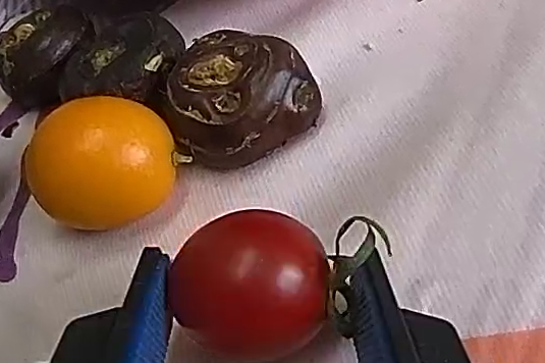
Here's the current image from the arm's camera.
What would you say the width of the red tomato at (252, 280) is? (in meters) Reply in plain English. From the image, the width of the red tomato at (252, 280) is estimated at 0.029 m.
